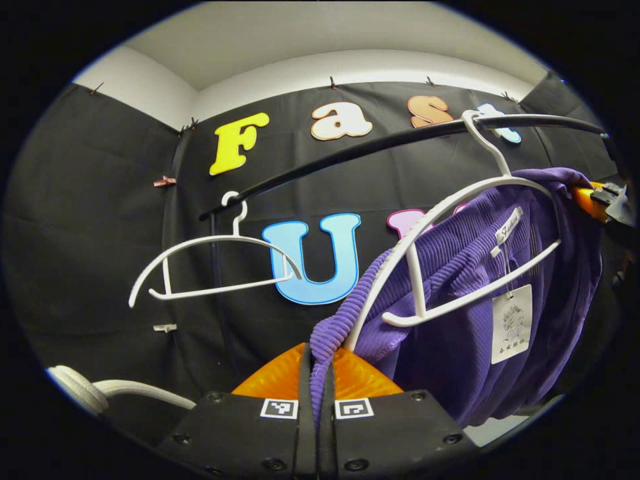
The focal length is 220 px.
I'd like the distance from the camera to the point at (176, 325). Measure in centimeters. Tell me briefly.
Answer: The z-distance from the camera to the point at (176, 325) is 68.7 cm.
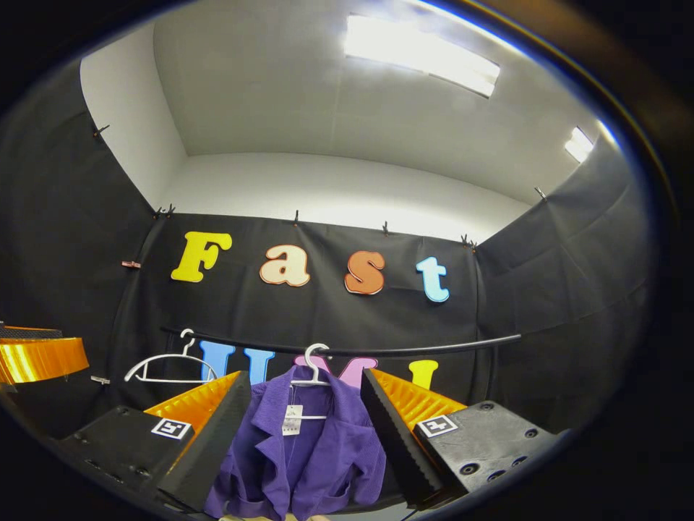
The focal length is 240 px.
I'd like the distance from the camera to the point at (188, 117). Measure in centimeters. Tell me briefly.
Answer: The z-distance from the camera to the point at (188, 117) is 135.3 cm.
